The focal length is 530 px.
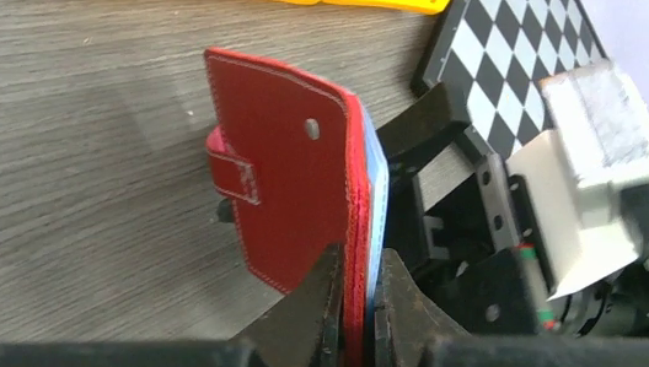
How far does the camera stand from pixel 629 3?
0.63m

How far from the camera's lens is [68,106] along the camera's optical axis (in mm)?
227

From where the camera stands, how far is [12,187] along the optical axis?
210 mm

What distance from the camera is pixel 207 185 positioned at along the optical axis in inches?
10.46

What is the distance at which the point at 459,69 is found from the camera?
1.306 feet

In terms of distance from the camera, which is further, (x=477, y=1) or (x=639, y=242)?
(x=477, y=1)

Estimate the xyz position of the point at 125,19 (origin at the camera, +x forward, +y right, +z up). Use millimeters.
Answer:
(249, -90, 75)

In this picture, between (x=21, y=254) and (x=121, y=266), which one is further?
(x=121, y=266)

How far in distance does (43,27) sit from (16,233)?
84 millimetres

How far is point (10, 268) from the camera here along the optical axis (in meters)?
0.20

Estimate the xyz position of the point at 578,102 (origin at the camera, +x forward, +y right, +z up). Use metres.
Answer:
(0.152, 0.076, 0.024)

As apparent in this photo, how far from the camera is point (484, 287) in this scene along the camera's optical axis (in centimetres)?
19.2

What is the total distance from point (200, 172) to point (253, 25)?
9.1 centimetres

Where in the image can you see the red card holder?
(288,169)

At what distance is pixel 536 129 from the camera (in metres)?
0.47

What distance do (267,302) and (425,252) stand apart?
9.6 cm

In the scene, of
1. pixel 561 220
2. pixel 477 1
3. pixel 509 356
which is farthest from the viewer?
pixel 477 1

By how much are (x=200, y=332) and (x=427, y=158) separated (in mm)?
132
